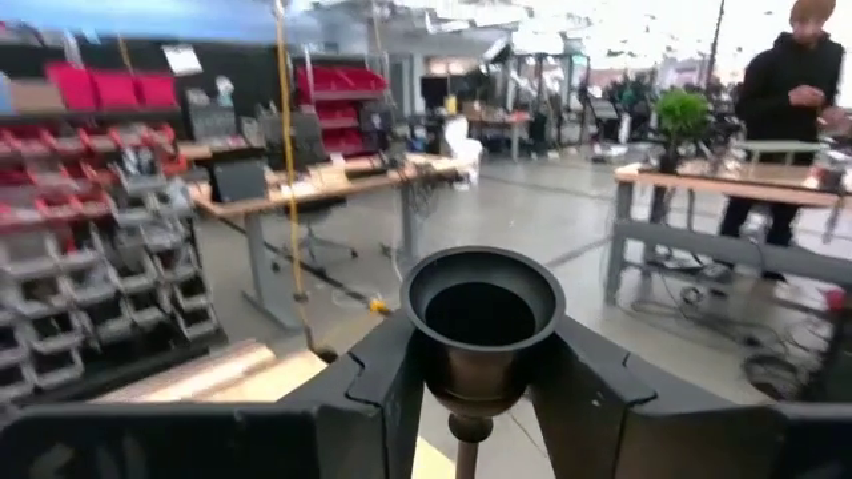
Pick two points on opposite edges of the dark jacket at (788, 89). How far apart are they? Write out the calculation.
Actual size ~ 47.6 cm
Edges: (787, 139), (791, 35)
Size in pixels = sqrt((791 - 787)**2 + (139 - 35)**2) = 104 px
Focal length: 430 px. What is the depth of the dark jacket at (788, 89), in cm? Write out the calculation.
Depth = focal length * actual size / size in pixels = 430 * 47.6 / 104 = 196.8 cm
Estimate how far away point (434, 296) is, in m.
0.100
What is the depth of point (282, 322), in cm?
248.4
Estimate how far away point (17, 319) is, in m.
1.605
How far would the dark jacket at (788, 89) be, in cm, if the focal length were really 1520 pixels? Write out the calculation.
Depth = focal length * actual size / size in pixels = 1520 * 47.6 / 104 = 695.7 cm
